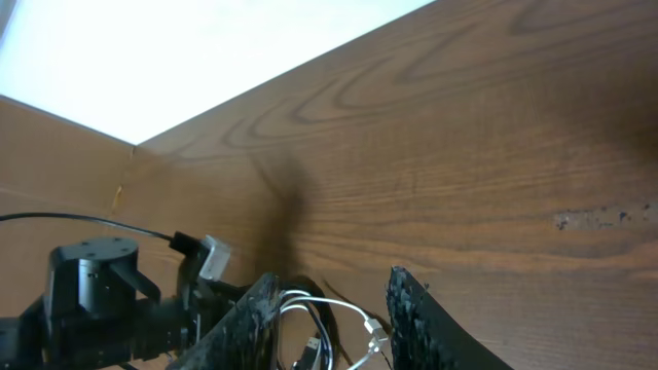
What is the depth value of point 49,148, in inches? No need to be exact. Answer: 34 inches.
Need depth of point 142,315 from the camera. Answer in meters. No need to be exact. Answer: 0.34 meters.
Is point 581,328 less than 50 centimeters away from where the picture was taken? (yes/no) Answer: Yes.
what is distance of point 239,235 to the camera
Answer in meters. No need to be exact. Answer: 0.55 meters.
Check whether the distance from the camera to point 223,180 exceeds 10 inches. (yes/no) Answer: Yes.
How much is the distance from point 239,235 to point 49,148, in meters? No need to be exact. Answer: 0.69 meters.
